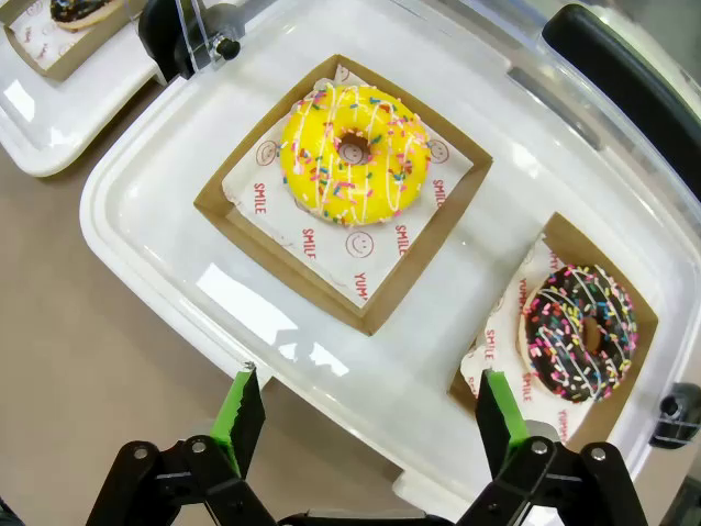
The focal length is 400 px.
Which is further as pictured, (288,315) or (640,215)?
(640,215)

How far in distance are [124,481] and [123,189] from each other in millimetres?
209

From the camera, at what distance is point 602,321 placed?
0.758 feet

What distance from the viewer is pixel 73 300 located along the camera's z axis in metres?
0.234

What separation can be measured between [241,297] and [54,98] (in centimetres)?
23.7

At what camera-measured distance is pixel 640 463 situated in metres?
0.233

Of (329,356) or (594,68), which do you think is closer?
(594,68)

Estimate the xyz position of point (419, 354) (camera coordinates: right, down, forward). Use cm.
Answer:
(4.4, 5.8, 24.7)

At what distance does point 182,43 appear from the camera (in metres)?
0.209

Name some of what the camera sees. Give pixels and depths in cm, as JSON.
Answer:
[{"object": "chocolate sprinkled donut", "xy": [580, 329], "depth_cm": 22.7}, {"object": "yellow sprinkled donut", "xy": [353, 153], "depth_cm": 24.7}]

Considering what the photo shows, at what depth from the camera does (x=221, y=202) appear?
0.772 ft

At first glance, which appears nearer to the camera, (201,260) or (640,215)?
(201,260)

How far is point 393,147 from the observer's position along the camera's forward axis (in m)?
0.234

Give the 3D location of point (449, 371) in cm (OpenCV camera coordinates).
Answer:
(6.5, 7.0, 24.7)

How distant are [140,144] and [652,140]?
272 mm

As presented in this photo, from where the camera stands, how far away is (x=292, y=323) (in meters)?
0.242

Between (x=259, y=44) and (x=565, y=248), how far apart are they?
0.877 ft

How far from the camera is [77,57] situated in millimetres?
244
